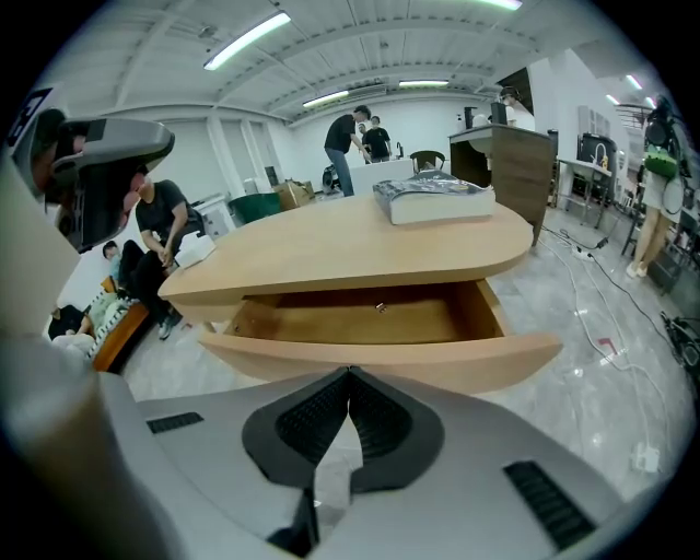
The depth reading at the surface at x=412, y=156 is 1.87 m.
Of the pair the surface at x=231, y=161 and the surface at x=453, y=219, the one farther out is the surface at x=231, y=161.
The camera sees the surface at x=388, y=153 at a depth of 2.81 m.
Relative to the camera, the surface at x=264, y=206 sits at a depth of 2.59 m.
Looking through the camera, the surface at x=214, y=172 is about 2.21 m away.
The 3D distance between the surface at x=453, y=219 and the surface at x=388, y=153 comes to 3.71 m.
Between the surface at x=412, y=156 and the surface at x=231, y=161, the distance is 3.32 m.
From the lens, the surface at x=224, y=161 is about 2.25 m away.
